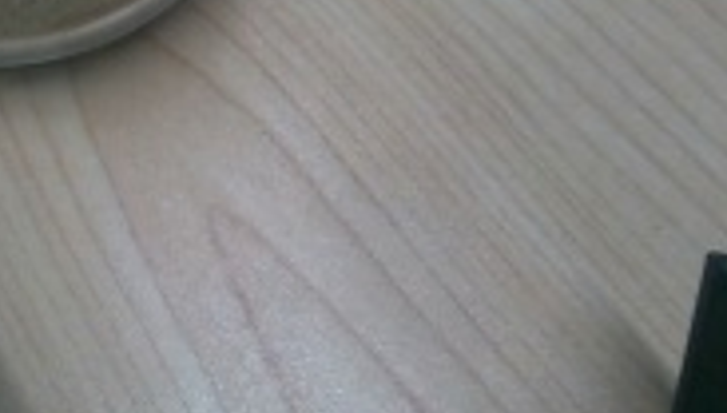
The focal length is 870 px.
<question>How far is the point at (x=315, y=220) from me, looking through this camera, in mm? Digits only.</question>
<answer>139</answer>
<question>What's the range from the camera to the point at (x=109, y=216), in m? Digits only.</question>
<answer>0.132</answer>
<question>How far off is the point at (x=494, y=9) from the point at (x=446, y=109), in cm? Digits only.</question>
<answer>2.5</answer>
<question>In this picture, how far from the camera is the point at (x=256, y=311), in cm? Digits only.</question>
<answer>12.9</answer>
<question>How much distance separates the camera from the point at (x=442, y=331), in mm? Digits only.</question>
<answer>133</answer>
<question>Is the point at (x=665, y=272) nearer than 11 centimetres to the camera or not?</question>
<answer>no</answer>
